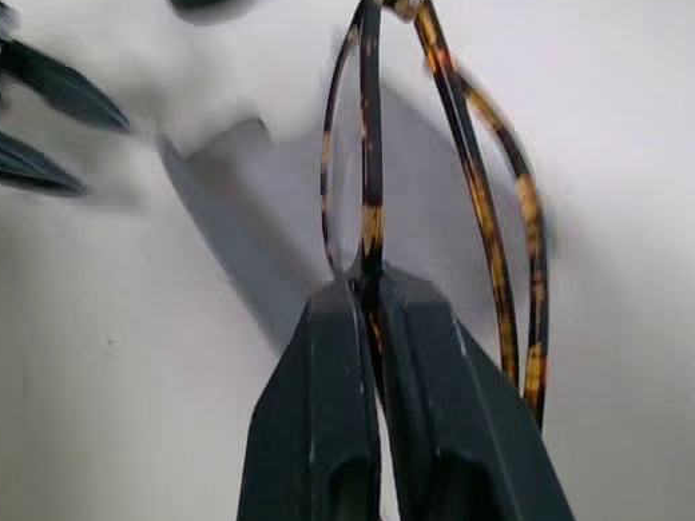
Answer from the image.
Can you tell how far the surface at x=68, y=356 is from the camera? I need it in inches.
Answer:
8.9 in.
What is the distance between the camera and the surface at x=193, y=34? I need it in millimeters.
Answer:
336 mm.
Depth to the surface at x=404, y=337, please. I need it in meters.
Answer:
0.072 m.
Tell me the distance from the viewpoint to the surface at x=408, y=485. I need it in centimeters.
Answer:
6.4 cm.
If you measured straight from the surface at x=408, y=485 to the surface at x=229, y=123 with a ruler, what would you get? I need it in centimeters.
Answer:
25.3 cm.
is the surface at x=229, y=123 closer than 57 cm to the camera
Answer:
Yes.
